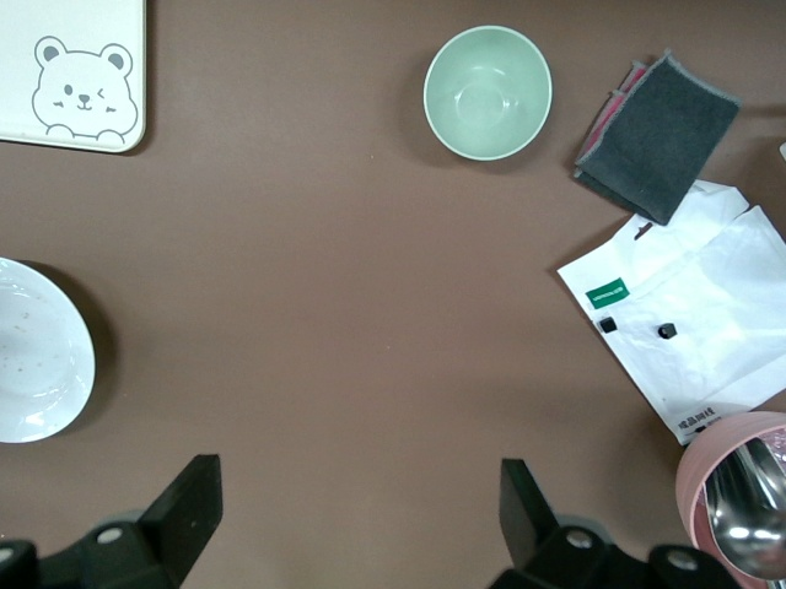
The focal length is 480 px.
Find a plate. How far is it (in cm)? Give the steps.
Pixel: (47, 356)
Endpoints: (47, 279), (47, 436)
Size in the image = 436 - 279 = 157 px
Physical size ≈ 18.9 cm
Distance from the camera = focal length * physical size / size in the image = 480 * 18.9 / 157 = 57.8 cm
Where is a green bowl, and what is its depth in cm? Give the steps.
Pixel: (486, 91)
Endpoints: (424, 93), (550, 93)
Size in the image = 550 - 424 = 126 px
Physical size ≈ 12.0 cm
Distance from the camera = focal length * physical size / size in the image = 480 * 12.0 / 126 = 45.7 cm
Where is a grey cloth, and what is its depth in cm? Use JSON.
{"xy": [656, 141], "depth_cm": 48.5}
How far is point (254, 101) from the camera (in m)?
0.508
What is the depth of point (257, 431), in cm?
58.5
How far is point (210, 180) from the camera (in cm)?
52.7
